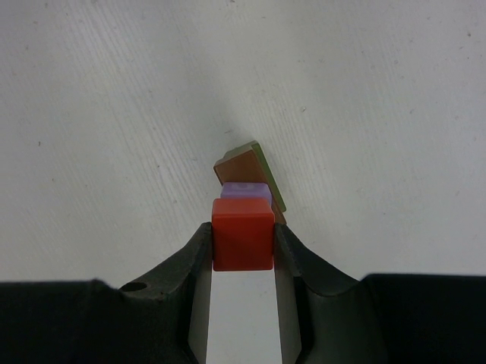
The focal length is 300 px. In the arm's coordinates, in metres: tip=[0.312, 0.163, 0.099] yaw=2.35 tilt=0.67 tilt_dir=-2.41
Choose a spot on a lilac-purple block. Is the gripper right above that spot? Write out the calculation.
Lilac-purple block: at (244, 190)
Going straight down, the gripper lands at: (246, 222)
Error right in the picture ≈ 0.000 m
Error up in the picture ≈ 0.010 m
Picture right, in the arm's axes = (cos(yaw), sin(yaw)) = (cos(2.35), sin(2.35)) = (-0.703, 0.711)
Picture up, in the arm's axes = (-sin(yaw), cos(yaw)) = (-0.711, -0.703)
Move = error right × picture right + error up × picture up = 0.000 × (-0.703, 0.711) + 0.010 × (-0.711, -0.703) = (-0.007, -0.007) m
New position = tip + move = (0.312, 0.163) + (-0.007, -0.007) = (0.305, 0.156) m
Length of the move = √((-0.007)² + (-0.007)²) = 0.010 m
Lined up (within 0.02 m)? 0.010 < 0.02, so yes
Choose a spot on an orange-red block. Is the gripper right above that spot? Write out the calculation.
Orange-red block: at (243, 233)
Going straight down, the gripper lands at: (246, 222)
Error right in the picture ≈ -0.001 m
Error up in the picture ≈ -0.003 m
Picture right, in the arm's axes = (cos(yaw), sin(yaw)) = (cos(2.35), sin(2.35)) = (-0.703, 0.711)
Picture up, in the arm's axes = (-sin(yaw), cos(yaw)) = (-0.711, -0.703)
Move = error right × picture right + error up × picture up = -0.001 × (-0.703, 0.711) + (-0.003) × (-0.711, -0.703) = (0.003, 0.001) m
New position = tip + move = (0.312, 0.163) + (0.003, 0.001) = (0.315, 0.164) m
Length of the move = √(0.003² + 0.001²) = 0.003 m
Lined up (within 0.02 m)? 0.003 < 0.02, so yes
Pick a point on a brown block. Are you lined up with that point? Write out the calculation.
Brown block: at (241, 165)
Going straight down, the gripper lands at: (246, 222)
Error right in the picture ≈ -0.002 m
Error up in the picture ≈ 0.021 m
Picture right, in the arm's axes = (cos(yaw), sin(yaw)) = (cos(2.35), sin(2.35)) = (-0.703, 0.711)
Picture up, in the arm's axes = (-sin(yaw), cos(yaw)) = (-0.711, -0.703)
Move = error right × picture right + error up × picture up = -0.002 × (-0.703, 0.711) + 0.021 × (-0.711, -0.703) = (-0.014, -0.016) m
New position = tip + move = (0.312, 0.163) + (-0.014, -0.016) = (0.298, 0.147) m
Length of the move = √((-0.014)² + (-0.016)²) = 0.021 m
Lined up (within 0.02 m)? 0.021 ≥ 0.02, so no
